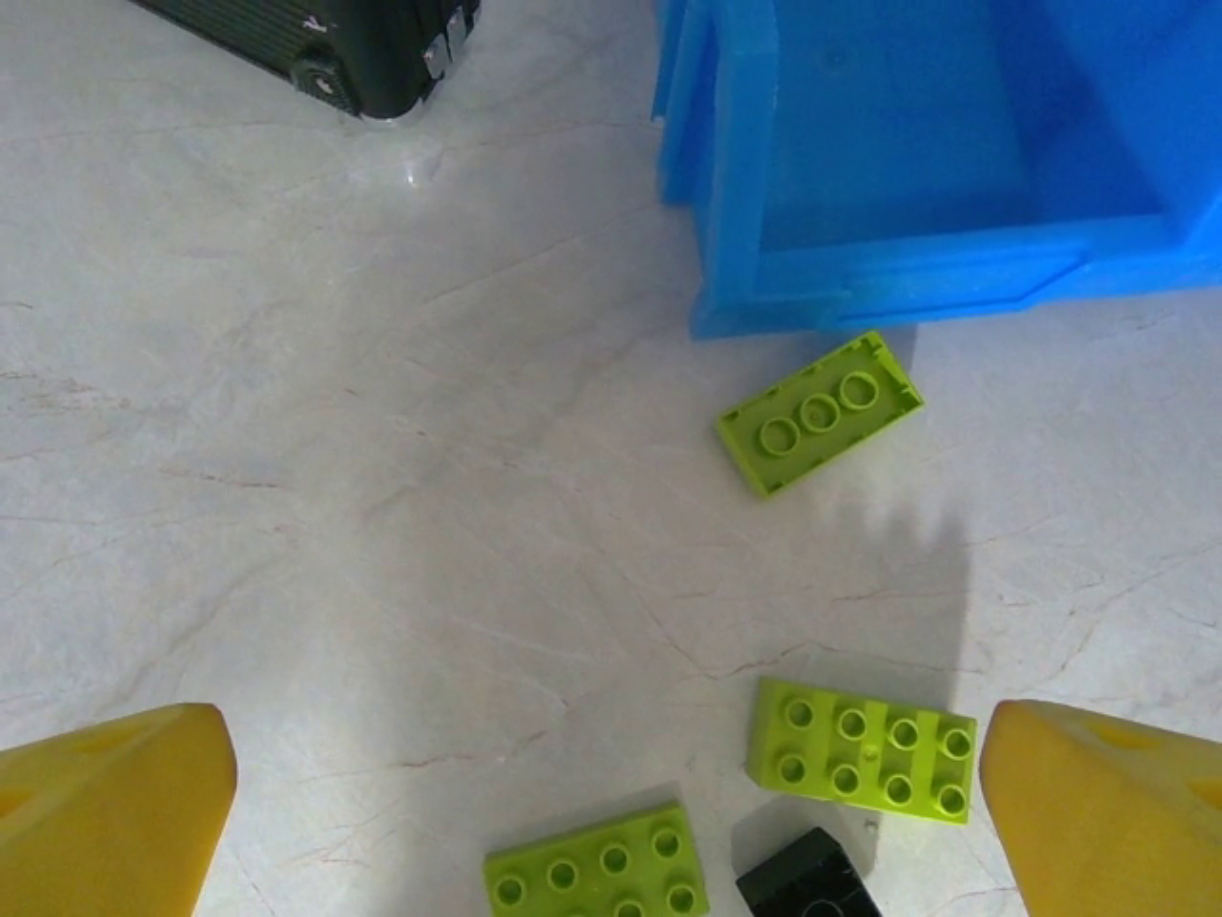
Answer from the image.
- Pulling a string tight with the green brick at (854, 392) as the anchor and the lime eight-stud brick at (621, 868) as the far end, which way does it stretch in the image, right or left?
1) right
2) left
- 2
- Would the centre of the photo get closer to the green brick at (854, 392) if the green brick at (854, 392) were nudged slightly leftward?
1) yes
2) no
- 1
- Within the frame, could more equal-width items be lined up side by side to the left of the blue tray at (881, 161) than to its right?
1) yes
2) no
- 1
- If the blue tray at (881, 161) were dragged vertically to the bottom of the photo, would the bottom-left quarter contain it?
1) no
2) yes
- 1
